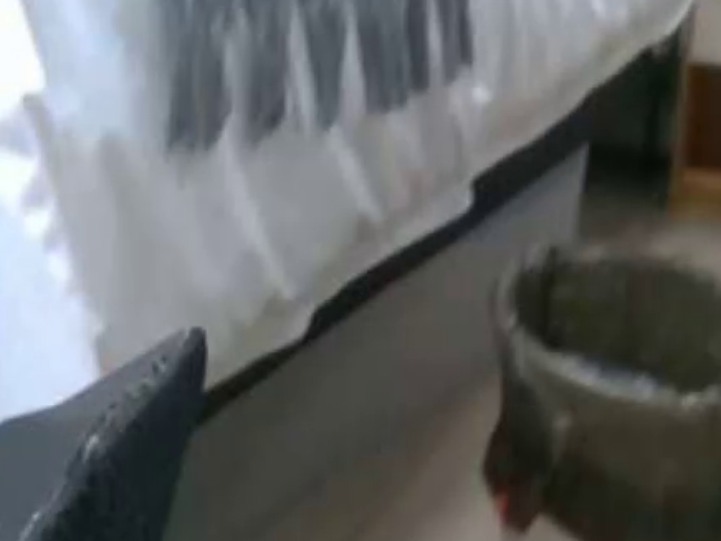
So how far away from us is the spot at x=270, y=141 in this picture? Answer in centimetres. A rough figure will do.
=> 61 cm.
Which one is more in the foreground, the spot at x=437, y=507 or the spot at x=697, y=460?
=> The spot at x=697, y=460.
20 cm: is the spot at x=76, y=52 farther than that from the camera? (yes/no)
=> Yes.
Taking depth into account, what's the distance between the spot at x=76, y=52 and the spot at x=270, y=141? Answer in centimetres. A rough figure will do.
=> 16 cm.
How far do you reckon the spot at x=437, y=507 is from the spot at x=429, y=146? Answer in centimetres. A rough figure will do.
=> 30 cm.
